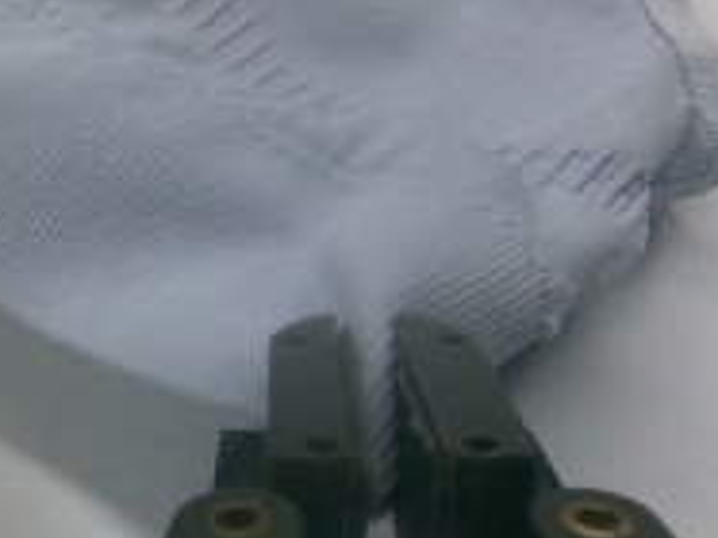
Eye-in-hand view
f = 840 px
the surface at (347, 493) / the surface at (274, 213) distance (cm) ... 8
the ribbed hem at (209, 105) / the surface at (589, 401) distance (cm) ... 9
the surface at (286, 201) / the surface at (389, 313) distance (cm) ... 4
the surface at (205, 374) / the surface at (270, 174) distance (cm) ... 5
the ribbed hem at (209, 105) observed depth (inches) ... 6
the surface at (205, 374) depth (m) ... 0.12
